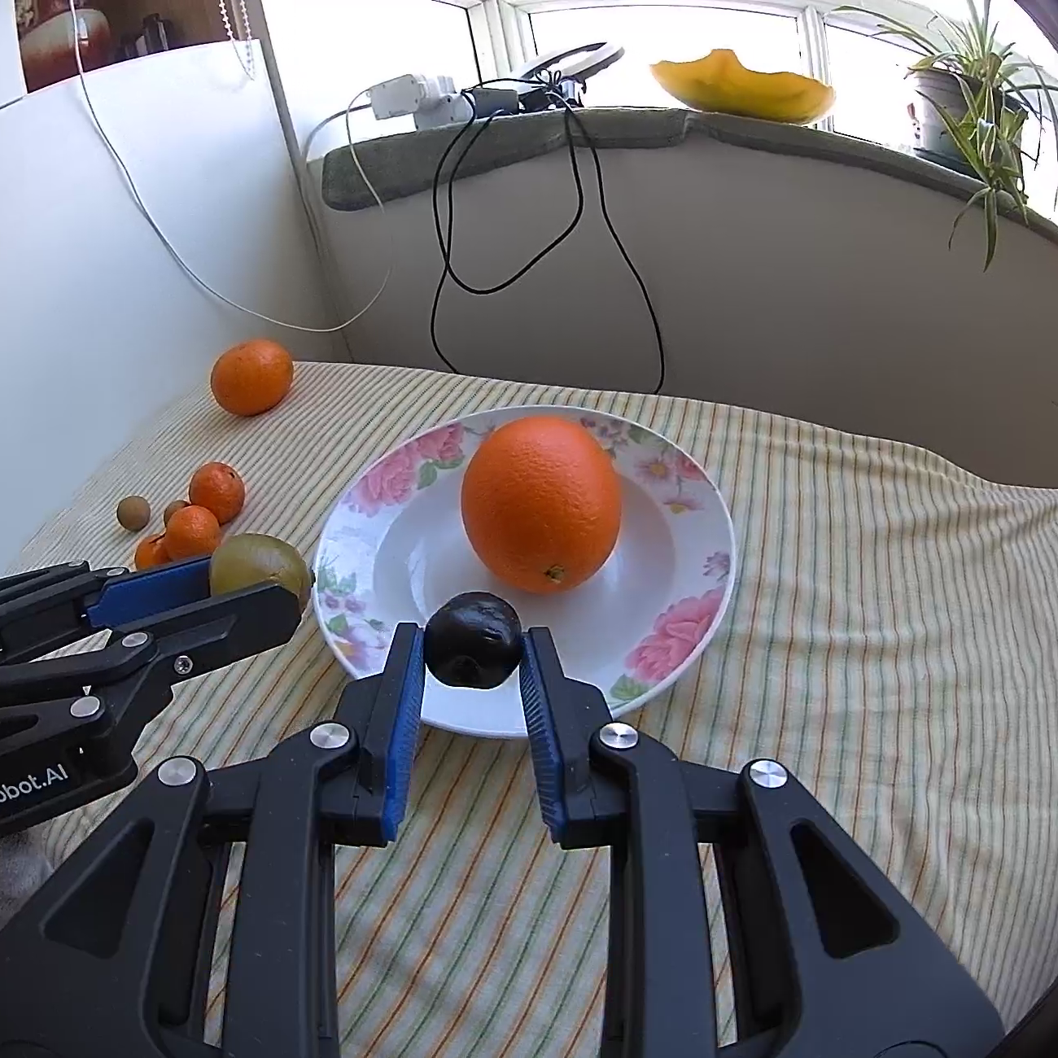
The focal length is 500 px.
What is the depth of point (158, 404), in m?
0.437
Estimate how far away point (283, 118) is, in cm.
44.0
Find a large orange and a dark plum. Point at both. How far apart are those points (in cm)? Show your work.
Large orange: at (541, 504), depth ≈ 17.1 cm
Dark plum: at (472, 640), depth ≈ 10.8 cm
Gap in the image plane ≈ 4.0 cm
Depth gap = 17.1 − 10.8 = 6.3 cm
Total distance = √(gap in the image plane² + depth gap²) = √(4.0² + 6.3²) = 7.5 cm
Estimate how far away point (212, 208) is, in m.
0.417
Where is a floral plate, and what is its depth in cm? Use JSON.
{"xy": [704, 522], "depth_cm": 18.9}
